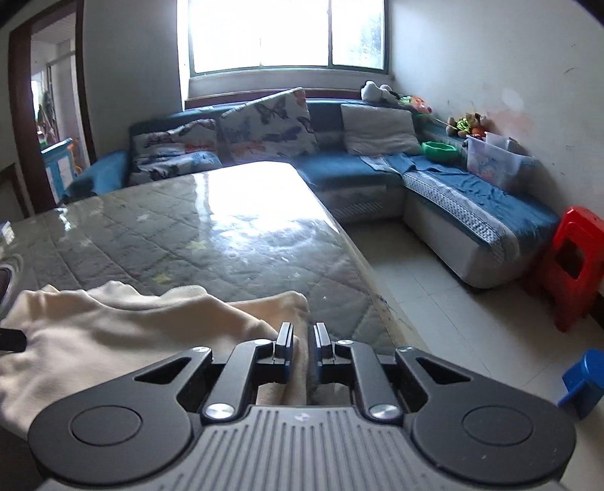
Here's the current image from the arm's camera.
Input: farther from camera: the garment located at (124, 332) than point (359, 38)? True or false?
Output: False.
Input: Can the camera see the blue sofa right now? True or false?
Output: True.
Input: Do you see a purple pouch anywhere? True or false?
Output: False.
